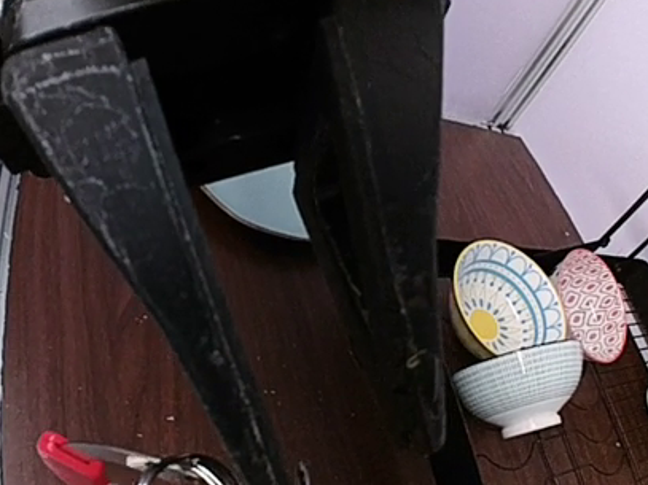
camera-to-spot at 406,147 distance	0.080 meters
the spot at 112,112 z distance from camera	0.067 meters
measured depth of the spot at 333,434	0.383 meters
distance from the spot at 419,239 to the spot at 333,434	0.334 meters
